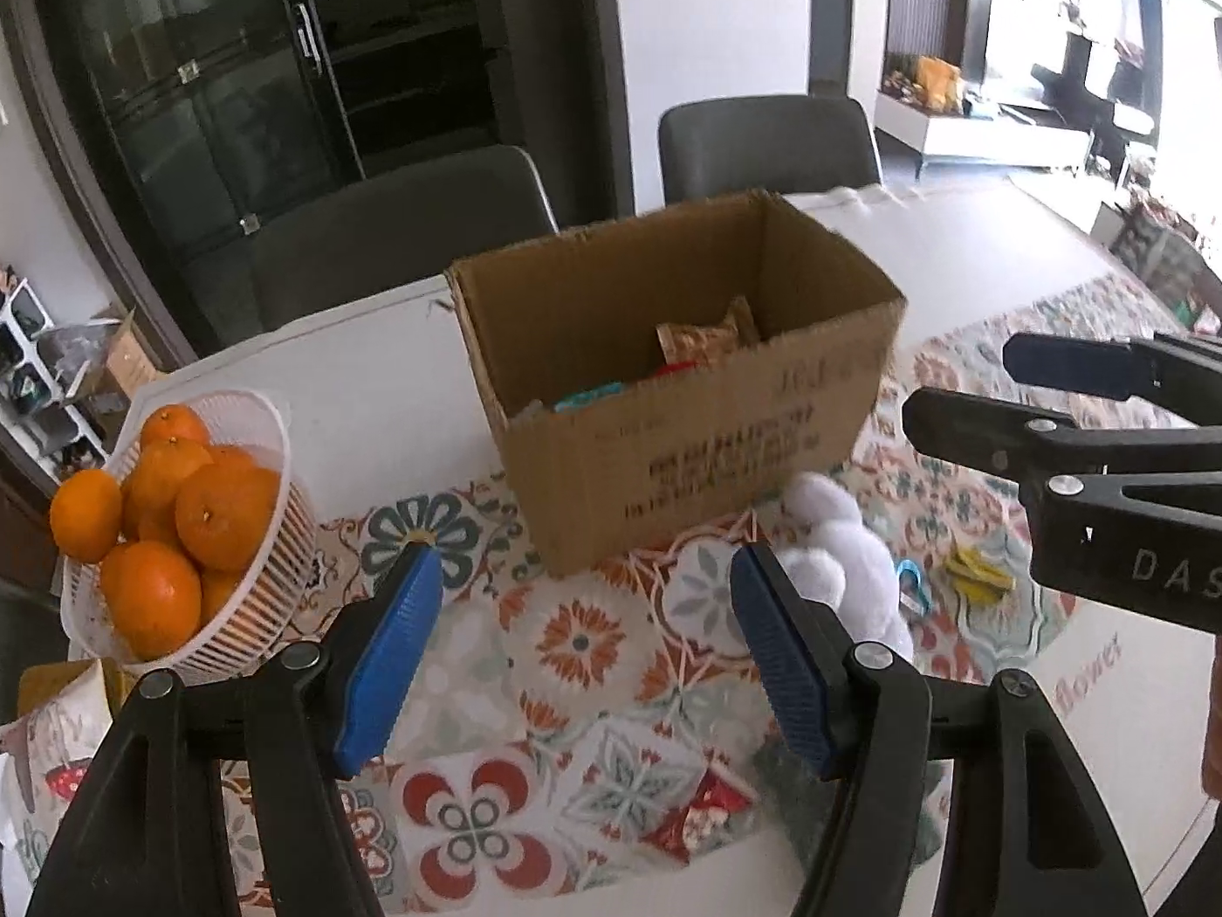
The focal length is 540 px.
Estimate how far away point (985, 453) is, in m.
0.10
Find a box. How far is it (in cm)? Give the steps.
Pixel: (559, 318)
Edges: (645, 216), (746, 503)
Size in pixels = sqrt((746 - 645)^2 + (503 - 216)^2) = 304 px
Actual size ≈ 20.1 cm
Depth = focal length * actual size / size in pixels = 540 * 20.1 / 304 = 35.7 cm
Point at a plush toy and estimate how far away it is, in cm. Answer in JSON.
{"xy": [846, 569], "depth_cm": 26.5}
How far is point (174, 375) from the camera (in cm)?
54.9
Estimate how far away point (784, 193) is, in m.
0.67
